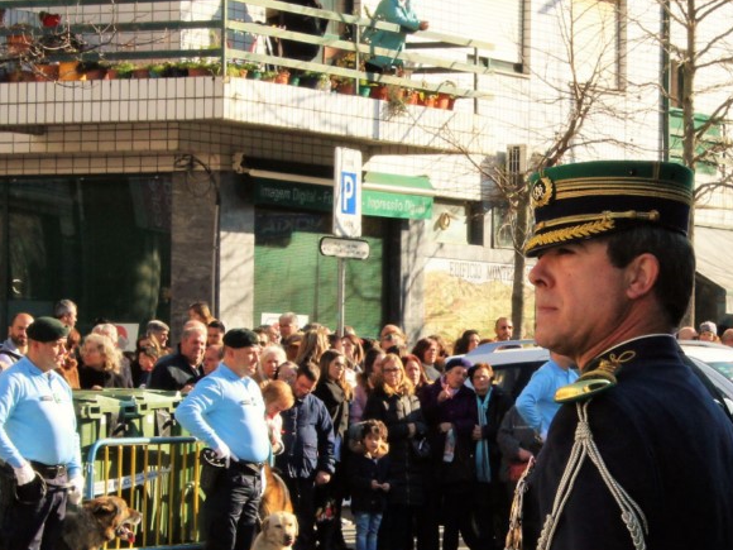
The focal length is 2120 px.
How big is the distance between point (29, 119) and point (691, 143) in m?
7.78

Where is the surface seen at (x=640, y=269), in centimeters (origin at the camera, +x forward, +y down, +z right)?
(368, -1, 48)

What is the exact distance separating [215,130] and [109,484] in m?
10.3

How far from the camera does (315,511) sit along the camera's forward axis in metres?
17.2

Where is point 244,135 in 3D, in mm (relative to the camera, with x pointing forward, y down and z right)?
(25324, -1641, -1434)

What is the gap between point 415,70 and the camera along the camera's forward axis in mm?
25951

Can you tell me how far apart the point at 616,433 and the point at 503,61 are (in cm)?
2556

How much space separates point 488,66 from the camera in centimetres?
2802

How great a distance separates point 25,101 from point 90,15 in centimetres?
130

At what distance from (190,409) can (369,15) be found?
42.6 ft

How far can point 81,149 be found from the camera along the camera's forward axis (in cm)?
2562

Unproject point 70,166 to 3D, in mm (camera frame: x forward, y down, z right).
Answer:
(25832, -1298, -3538)

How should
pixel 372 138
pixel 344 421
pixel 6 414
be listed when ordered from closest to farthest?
1. pixel 6 414
2. pixel 344 421
3. pixel 372 138

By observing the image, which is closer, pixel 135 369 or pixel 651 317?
pixel 651 317

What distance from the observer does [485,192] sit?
29.0m

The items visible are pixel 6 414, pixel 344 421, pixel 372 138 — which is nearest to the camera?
pixel 6 414

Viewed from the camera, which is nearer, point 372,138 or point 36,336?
point 36,336

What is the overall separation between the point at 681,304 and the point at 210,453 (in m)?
9.54

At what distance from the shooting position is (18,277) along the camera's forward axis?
26352mm

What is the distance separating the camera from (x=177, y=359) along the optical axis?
17.2 metres

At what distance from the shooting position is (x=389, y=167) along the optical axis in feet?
90.0

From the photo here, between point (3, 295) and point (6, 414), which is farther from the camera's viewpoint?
point (3, 295)

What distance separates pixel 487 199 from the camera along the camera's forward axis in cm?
2907
